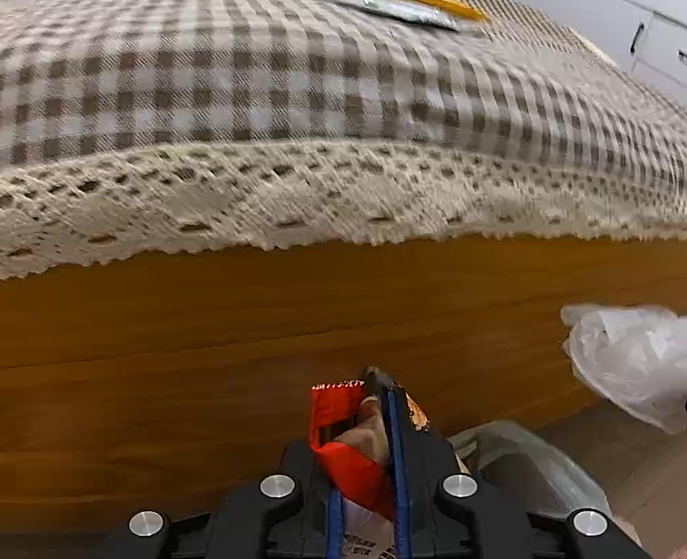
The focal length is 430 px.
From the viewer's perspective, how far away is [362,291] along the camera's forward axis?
17.7 centimetres

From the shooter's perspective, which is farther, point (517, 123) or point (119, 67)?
point (517, 123)

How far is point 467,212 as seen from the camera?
15.9 centimetres

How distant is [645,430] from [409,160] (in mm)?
750

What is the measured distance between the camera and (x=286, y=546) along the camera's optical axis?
6.5cm

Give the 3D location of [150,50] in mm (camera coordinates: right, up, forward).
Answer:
(-63, 75, 114)

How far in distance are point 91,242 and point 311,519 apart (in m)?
0.105

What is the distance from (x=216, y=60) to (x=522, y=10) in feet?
3.144

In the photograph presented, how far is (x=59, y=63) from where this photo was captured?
0.104 metres

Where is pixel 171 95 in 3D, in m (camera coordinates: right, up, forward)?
(-0.055, 0.058, 0.119)

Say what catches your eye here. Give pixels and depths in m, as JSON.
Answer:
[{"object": "red snack wrapper", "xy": [348, 454], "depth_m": 0.080}]

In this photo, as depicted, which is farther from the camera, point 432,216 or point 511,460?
point 511,460

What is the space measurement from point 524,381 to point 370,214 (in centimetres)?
24.7

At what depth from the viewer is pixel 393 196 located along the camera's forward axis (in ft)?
0.473

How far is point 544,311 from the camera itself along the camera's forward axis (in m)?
0.243

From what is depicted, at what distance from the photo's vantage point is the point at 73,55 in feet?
0.349

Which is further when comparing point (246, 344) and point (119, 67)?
point (246, 344)

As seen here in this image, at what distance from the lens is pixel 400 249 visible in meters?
0.166
